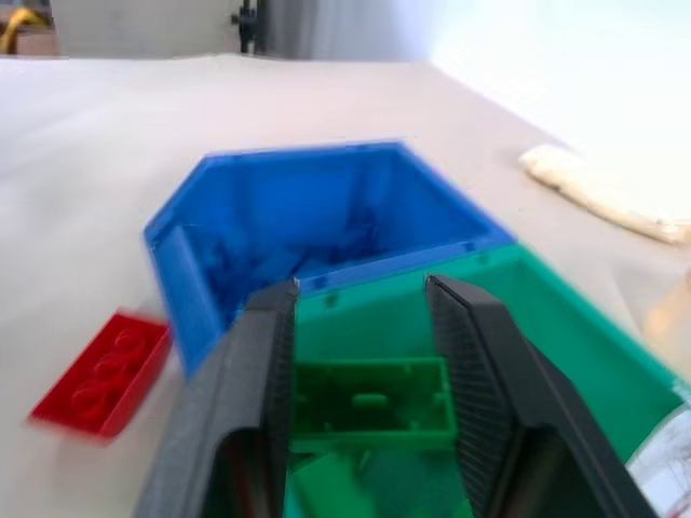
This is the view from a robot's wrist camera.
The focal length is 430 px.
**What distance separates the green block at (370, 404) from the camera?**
around 8.4 cm

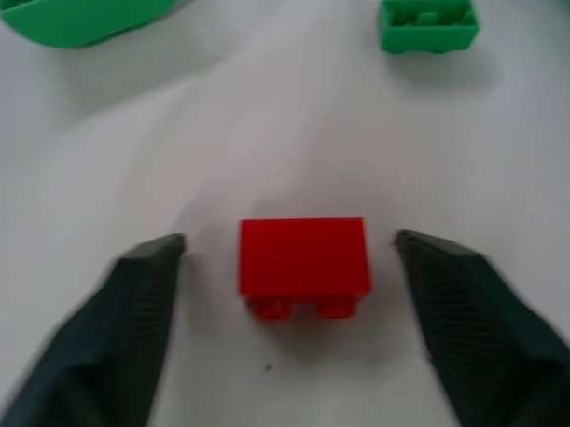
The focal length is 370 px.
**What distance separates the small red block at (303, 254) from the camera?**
around 8.9 cm

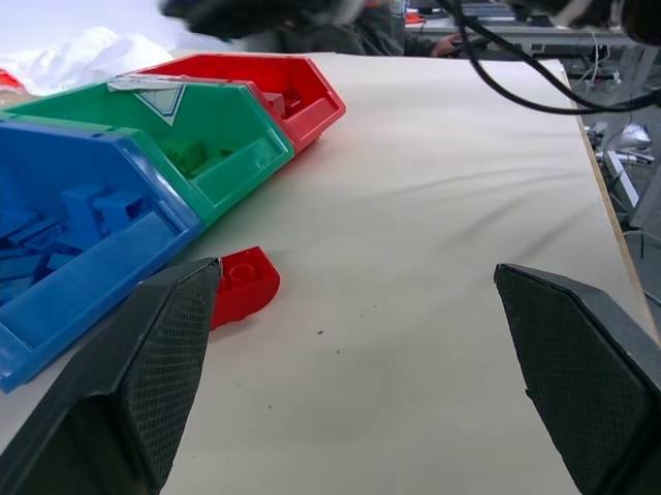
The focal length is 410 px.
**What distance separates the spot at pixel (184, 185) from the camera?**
around 23.5 cm

